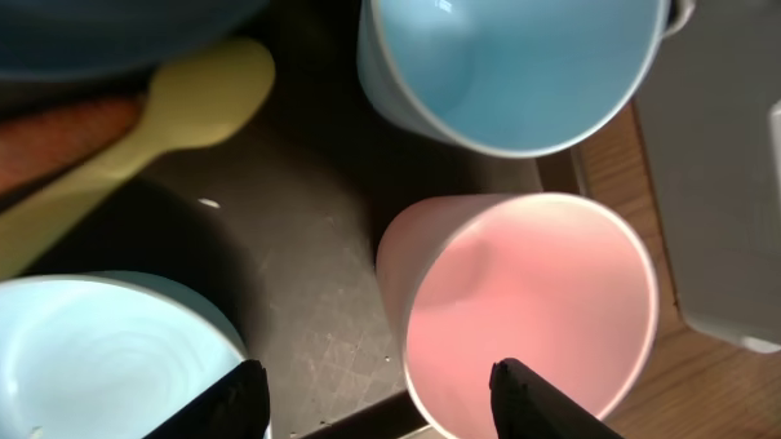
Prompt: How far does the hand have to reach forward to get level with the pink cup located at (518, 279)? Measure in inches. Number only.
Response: 2.8

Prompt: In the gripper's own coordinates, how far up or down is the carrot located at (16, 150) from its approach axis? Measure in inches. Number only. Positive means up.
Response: 1.4

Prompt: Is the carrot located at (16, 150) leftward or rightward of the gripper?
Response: left

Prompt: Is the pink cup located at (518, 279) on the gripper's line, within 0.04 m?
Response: Nope

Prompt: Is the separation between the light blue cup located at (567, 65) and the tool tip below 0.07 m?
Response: Nope

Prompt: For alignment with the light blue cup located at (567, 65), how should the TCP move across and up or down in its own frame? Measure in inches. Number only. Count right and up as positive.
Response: (2.2, 2.5)

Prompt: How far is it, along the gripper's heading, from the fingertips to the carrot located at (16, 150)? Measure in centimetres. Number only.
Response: 6.5

